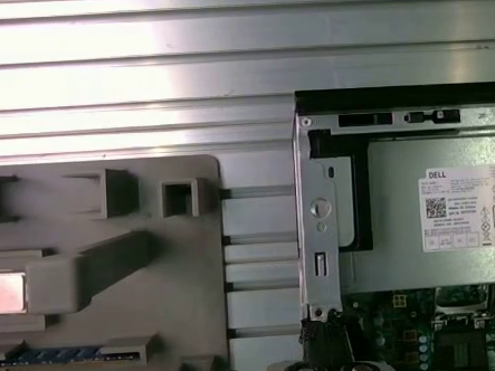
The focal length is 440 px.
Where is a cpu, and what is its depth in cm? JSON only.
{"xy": [5, 289], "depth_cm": 35.5}
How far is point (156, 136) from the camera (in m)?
0.38
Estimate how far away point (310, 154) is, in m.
0.21
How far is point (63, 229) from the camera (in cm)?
37.0
